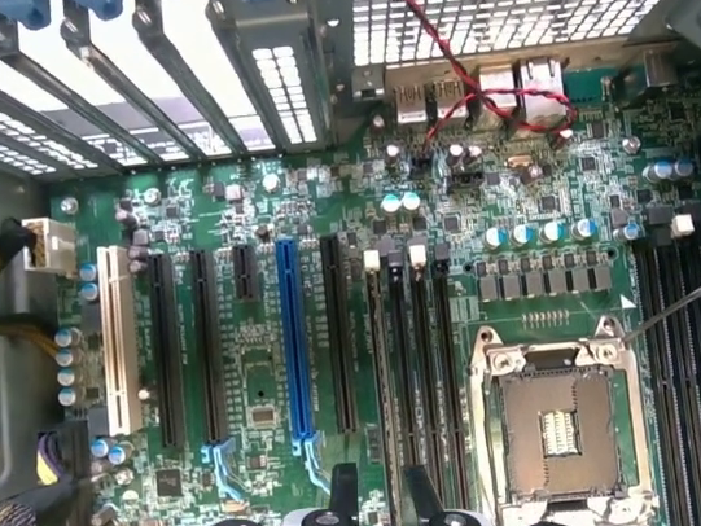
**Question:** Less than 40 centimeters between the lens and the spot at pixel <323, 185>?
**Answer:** yep

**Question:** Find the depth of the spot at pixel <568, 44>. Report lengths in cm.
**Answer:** 21 centimeters

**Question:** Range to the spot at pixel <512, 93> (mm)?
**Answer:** 219 millimeters

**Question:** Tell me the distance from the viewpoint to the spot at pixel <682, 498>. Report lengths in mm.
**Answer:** 225 millimeters

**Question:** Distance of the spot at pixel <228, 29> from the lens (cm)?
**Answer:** 14 centimeters

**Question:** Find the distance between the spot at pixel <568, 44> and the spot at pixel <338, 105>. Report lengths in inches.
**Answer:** 4 inches

